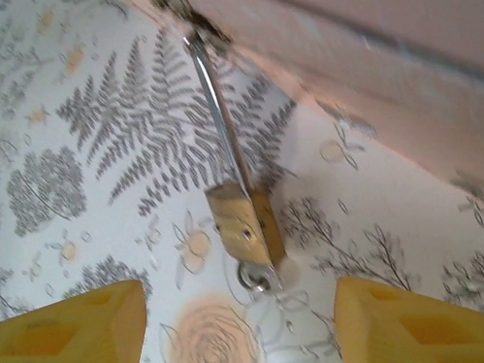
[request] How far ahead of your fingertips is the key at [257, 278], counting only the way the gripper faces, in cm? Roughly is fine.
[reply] about 4 cm
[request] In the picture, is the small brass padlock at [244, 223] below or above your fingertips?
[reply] above
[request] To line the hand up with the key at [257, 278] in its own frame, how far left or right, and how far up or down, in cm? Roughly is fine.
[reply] right by 1 cm, down by 3 cm
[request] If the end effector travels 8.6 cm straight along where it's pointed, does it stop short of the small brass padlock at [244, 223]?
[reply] no
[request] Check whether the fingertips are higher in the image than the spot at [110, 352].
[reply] yes
